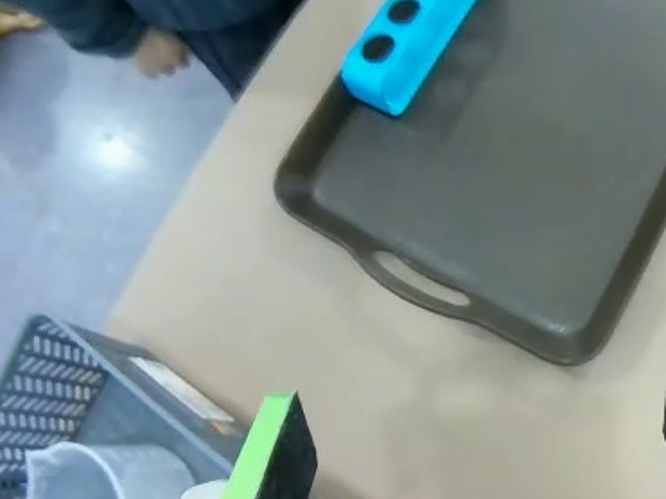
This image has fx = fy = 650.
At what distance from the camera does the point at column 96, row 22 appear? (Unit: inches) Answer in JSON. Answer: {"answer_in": 24.9}
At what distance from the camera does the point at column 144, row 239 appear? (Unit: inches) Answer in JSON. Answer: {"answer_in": 65.8}
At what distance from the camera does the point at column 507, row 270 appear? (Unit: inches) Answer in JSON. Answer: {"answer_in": 18.7}
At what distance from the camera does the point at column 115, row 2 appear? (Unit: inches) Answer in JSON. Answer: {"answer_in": 24.9}
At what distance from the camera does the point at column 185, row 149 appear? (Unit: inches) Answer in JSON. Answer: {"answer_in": 66.8}
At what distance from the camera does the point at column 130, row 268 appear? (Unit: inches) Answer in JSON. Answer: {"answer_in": 65.5}
